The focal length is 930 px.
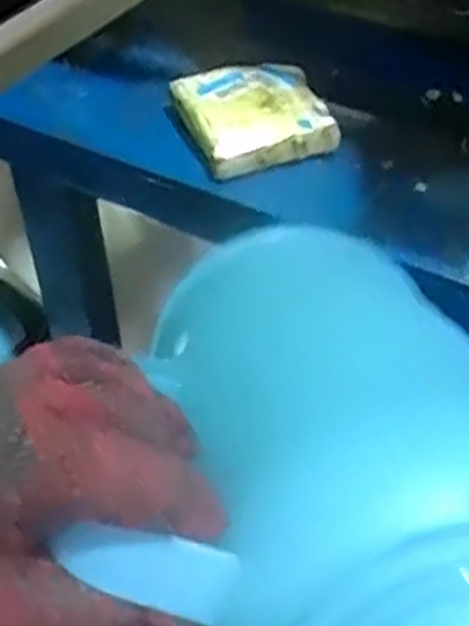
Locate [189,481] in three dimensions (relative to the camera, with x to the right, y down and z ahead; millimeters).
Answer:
(-13, 48, 261)

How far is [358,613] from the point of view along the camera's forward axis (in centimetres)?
23.4

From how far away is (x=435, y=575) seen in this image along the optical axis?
0.233 m

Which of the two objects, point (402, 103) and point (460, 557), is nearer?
point (460, 557)

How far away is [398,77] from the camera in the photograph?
64.6 centimetres

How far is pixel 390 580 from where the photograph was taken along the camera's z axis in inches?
9.31

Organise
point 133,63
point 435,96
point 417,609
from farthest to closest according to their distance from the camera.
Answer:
point 133,63 → point 435,96 → point 417,609

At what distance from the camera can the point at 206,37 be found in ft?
2.303

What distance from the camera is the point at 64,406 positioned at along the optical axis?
10.63 inches

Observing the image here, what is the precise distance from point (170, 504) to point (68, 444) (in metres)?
0.032

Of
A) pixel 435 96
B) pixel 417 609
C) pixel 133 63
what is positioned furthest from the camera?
pixel 133 63

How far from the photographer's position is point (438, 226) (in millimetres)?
554

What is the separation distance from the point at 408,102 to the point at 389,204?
0.347 ft

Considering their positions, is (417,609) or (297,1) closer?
(417,609)

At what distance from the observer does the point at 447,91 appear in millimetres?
629

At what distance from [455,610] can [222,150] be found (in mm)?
401

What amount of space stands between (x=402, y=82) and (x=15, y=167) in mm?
288

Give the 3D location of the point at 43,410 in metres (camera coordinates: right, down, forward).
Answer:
(-0.056, 0.029, 0.267)

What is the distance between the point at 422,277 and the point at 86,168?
0.280 metres

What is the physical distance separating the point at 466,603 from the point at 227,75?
0.466 m

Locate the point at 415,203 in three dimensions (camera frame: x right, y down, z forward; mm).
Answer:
(108, -65, 570)

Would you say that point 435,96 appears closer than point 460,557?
No

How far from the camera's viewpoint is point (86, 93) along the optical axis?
0.686 meters
